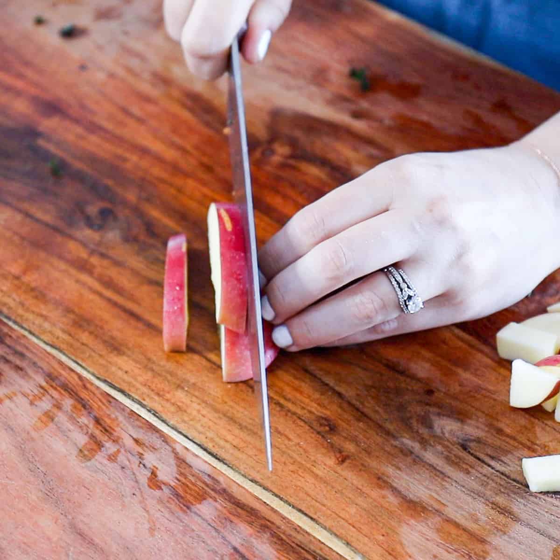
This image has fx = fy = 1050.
I'd like to know the width of the red apple slice at x=227, y=264. [millimetres] A rough figure will do. Digits only. Answer: 16
How long does the red apple slice at x=227, y=264 measure from end to end, in millimetres? A rough figure will do. Digits only. Answer: 58
Whats the length of the diamond engagement ring at x=404, y=290
[millimetres] A rough figure will do. Digits only. Answer: 22
need distance the diamond engagement ring at x=404, y=290 to the kitchen knife at x=251, y=239
[millimetres] A rough figure will do. Digits only. Answer: 70
